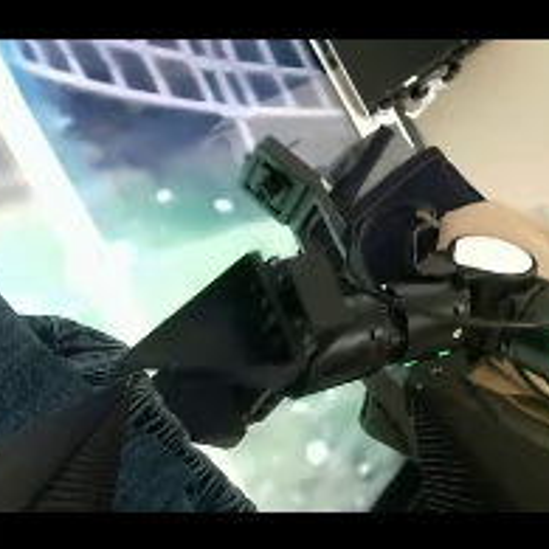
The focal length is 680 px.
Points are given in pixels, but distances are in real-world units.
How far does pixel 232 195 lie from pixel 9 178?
20.8 centimetres

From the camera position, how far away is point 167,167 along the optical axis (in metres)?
0.548

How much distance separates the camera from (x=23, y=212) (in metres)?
0.430

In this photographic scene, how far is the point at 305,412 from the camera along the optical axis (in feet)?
1.777

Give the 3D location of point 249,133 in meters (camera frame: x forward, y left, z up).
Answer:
(0.653, 0.024, 0.135)

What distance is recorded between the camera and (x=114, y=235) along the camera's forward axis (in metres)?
0.476

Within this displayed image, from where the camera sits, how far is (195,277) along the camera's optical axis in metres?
0.518

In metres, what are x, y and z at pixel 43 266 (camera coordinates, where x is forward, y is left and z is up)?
(0.423, 0.146, 0.005)

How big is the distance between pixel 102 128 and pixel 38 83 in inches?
2.19

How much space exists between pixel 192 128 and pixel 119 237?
16.0 centimetres

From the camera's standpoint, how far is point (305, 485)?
509 millimetres

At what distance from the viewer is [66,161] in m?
0.473

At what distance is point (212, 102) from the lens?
63.3cm

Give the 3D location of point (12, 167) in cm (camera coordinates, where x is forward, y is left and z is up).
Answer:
(43.9, 17.1, 7.0)

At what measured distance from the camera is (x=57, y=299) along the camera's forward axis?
0.421 meters

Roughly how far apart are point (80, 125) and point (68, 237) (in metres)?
0.101

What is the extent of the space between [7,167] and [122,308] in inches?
4.65

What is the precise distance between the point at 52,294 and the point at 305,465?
0.233 meters
